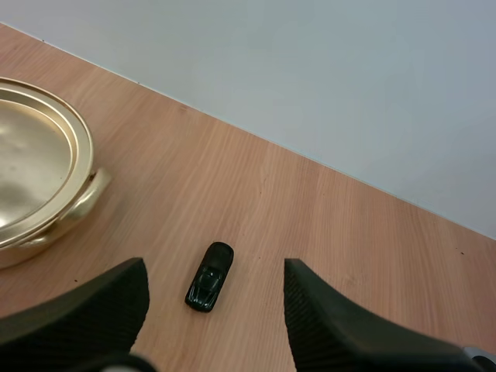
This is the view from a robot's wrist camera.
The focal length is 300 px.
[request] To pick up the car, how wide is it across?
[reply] 27 mm.
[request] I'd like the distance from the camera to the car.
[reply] 274 mm.
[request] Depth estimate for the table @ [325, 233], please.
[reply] 376 mm.
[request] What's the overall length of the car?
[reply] 67 mm.
